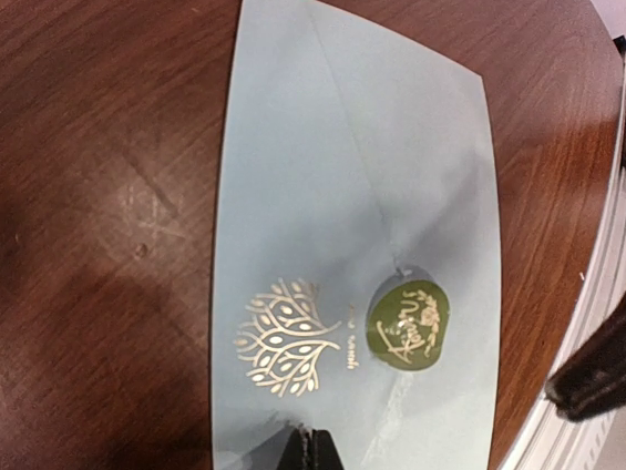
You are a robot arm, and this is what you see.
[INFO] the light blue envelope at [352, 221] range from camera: 0.110 m
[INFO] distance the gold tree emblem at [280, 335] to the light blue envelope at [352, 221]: 0.039 m
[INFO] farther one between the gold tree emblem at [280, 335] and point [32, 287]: the gold tree emblem at [280, 335]
